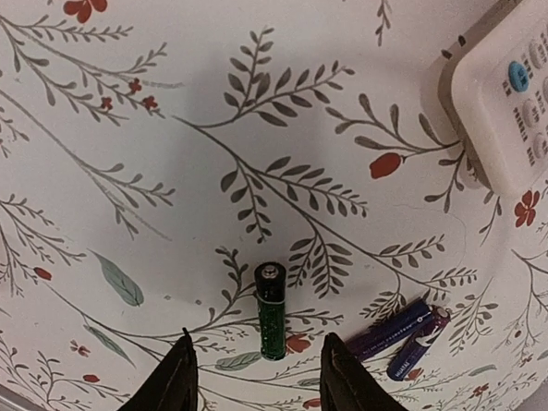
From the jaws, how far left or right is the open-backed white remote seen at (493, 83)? 5.9 cm right.
